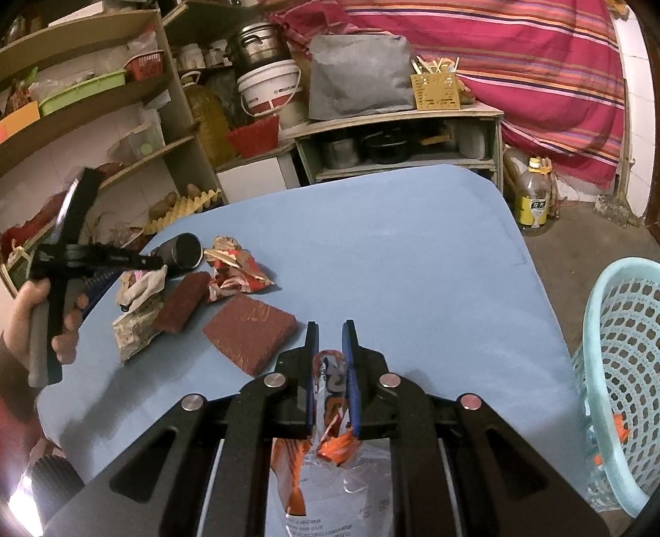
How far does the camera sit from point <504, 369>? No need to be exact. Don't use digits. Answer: One hundred forty-one millimetres
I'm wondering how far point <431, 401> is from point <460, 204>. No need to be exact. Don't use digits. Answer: Three hundred thirteen millimetres
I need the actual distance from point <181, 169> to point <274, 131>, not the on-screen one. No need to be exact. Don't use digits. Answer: Four hundred fifty-eight millimetres
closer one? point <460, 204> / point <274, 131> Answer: Point <460, 204>
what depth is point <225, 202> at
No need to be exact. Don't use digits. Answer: One thousand forty-eight millimetres
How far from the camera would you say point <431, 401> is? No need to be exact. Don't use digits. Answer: Sixty-five millimetres
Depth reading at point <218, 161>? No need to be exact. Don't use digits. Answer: One thousand twelve millimetres
